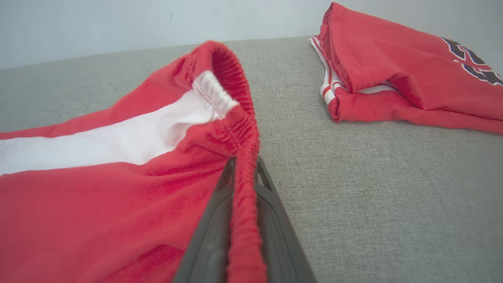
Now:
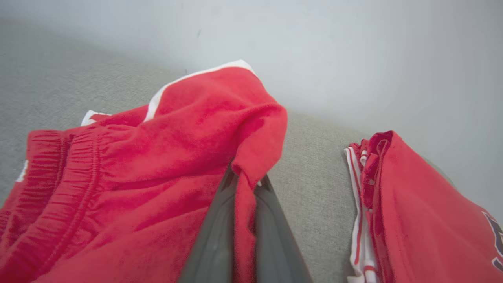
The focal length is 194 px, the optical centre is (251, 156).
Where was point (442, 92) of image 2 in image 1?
out of view
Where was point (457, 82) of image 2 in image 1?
out of view
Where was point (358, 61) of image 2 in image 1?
out of view
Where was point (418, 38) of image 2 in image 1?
out of view
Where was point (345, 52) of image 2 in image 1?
out of view
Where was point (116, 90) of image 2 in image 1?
[108, 68]
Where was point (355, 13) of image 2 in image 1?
out of view
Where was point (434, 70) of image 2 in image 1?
out of view
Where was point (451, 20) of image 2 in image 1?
out of view
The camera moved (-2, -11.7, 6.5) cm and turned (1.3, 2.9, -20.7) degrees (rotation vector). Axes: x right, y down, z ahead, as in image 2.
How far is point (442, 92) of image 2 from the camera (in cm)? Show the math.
In image 1: out of view, so can't triangulate
Estimated depth ≈ 34.6 cm
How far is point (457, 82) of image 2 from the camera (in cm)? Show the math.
In image 1: out of view, so can't triangulate
Estimated depth ≈ 32.7 cm
